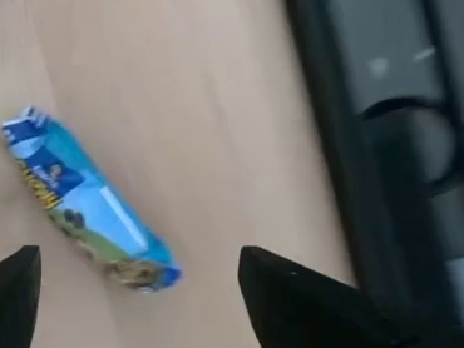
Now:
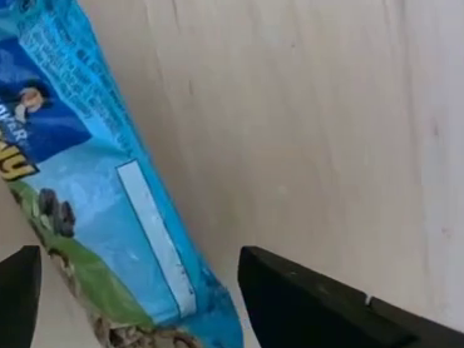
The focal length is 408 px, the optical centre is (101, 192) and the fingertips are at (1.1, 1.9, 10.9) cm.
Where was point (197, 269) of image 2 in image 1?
[146, 231]
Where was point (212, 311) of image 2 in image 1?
[155, 248]
